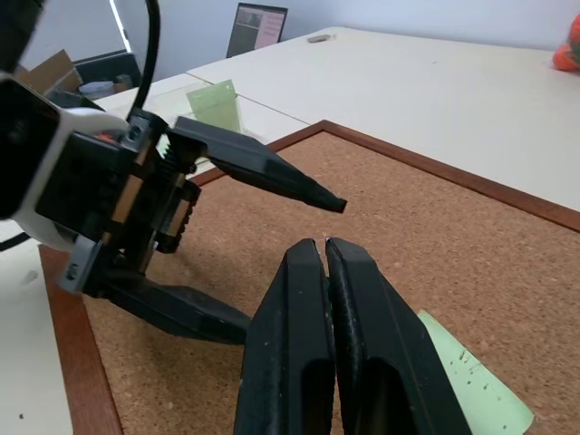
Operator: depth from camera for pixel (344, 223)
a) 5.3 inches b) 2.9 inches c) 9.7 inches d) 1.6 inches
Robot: c) 9.7 inches
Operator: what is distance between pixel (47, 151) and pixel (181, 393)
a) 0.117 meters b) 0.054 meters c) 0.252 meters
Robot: a) 0.117 meters
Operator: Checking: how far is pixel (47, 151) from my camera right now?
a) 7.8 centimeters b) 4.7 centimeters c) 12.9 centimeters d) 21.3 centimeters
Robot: c) 12.9 centimeters
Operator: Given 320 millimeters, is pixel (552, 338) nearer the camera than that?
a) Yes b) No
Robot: a) Yes
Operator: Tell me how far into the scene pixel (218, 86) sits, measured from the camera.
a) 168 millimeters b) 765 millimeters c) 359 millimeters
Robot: c) 359 millimeters
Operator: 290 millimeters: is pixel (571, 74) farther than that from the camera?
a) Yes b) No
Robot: a) Yes
